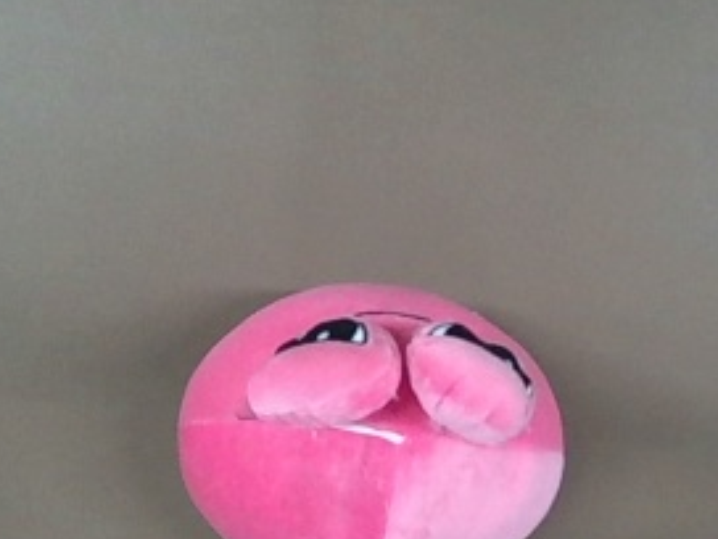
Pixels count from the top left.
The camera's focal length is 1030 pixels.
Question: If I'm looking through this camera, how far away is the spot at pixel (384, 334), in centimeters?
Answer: About 41.0cm.

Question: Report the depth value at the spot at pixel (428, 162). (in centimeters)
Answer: The depth is 55.1cm.

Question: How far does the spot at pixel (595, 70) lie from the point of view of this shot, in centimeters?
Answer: It's 54.6cm away.

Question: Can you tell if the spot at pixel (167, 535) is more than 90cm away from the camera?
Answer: Nope

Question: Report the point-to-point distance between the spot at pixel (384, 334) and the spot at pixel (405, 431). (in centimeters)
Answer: Somewhere around 4.3cm.

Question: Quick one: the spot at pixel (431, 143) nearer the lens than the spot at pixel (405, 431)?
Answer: Nope

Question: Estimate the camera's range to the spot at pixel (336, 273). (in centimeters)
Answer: About 55.7cm from the camera.

